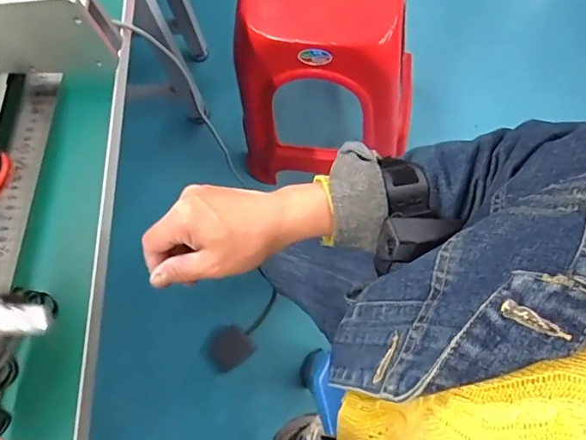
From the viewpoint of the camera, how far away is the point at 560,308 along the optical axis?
18.1cm

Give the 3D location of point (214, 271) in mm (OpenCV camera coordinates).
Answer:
(-55, 36, 344)

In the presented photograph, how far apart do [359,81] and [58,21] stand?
1.940 ft

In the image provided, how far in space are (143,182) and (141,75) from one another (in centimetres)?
35.9

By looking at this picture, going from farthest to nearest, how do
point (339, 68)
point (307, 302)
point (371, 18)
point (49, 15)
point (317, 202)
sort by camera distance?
point (371, 18) → point (339, 68) → point (307, 302) → point (49, 15) → point (317, 202)

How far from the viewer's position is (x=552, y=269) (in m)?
0.208

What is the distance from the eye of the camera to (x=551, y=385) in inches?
7.49

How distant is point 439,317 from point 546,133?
17.7cm

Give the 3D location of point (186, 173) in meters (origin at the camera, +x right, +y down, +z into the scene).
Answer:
(-0.336, -0.149, 1.558)

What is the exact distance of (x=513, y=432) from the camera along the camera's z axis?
0.195m

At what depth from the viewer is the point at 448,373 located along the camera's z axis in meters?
0.202

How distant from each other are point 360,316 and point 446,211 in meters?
0.107

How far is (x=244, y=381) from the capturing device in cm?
112.8

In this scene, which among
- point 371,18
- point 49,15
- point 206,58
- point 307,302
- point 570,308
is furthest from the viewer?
point 206,58

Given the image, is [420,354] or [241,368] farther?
[241,368]

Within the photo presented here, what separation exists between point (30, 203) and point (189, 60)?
3.539ft

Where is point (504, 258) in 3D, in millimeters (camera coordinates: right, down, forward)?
(105, 19, 230)

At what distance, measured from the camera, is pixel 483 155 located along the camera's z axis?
0.363m

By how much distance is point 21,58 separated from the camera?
0.459m

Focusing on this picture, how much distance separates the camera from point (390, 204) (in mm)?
359

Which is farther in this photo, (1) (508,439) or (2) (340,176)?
(2) (340,176)

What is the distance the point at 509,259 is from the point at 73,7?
368mm
